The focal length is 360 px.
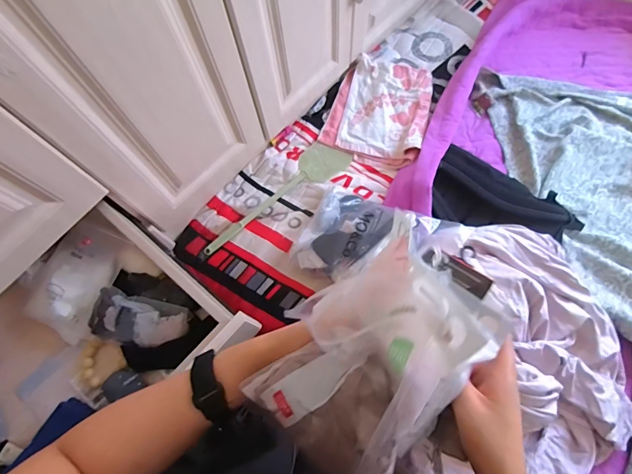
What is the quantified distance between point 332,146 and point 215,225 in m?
0.396

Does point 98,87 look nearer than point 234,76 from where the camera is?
Yes

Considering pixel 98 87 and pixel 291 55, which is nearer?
pixel 98 87

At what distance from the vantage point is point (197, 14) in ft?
2.050

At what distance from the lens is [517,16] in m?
1.088

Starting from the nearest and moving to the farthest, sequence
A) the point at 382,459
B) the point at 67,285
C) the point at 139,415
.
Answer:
the point at 382,459 → the point at 139,415 → the point at 67,285

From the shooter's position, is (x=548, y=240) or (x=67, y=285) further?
(x=548, y=240)

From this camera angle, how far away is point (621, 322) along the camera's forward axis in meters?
0.812

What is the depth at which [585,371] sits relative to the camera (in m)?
0.752

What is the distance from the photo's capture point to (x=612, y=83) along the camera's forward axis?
3.569 ft

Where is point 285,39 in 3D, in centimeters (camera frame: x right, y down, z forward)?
(-6.1, -43.1, 80.2)

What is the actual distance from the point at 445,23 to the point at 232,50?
32.50 inches

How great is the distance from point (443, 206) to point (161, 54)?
0.732m

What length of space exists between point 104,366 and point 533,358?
87.7 cm

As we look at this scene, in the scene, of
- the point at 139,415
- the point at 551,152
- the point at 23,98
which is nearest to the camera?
the point at 139,415

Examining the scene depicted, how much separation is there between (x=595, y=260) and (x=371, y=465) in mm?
931

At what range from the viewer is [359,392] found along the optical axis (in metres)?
0.279

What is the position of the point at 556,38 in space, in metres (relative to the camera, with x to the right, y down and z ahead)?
(0.800, -0.657, 1.128)

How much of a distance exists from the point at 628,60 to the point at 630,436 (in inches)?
44.72

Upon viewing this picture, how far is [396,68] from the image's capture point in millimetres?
1083

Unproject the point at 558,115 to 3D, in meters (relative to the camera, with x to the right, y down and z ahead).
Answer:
(0.749, -0.373, 1.045)

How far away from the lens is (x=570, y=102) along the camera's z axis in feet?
3.442

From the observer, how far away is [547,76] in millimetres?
1101
